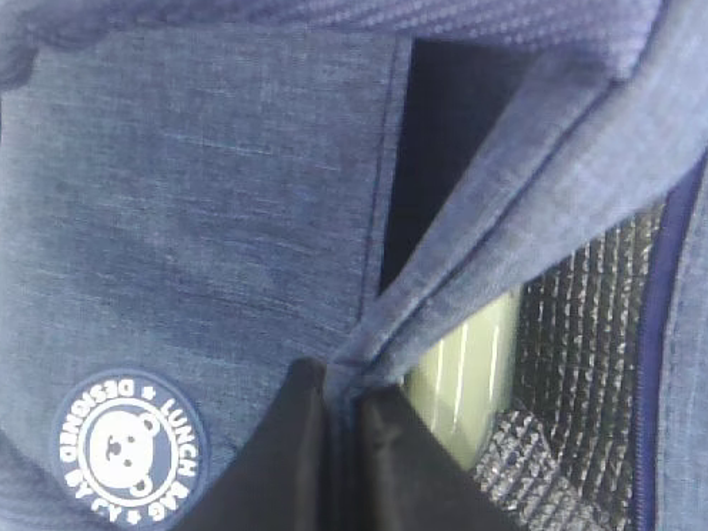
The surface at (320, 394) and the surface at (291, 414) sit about 0.6 centimetres from each other.
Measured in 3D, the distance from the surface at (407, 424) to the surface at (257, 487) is 2.5 centimetres.
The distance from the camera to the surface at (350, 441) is 9.9 centimetres.
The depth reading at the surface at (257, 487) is 8.2 centimetres.
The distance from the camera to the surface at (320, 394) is 10.5 centimetres.
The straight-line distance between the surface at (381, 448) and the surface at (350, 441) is 1.0 centimetres.
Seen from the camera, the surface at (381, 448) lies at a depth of 9.0 centimetres.
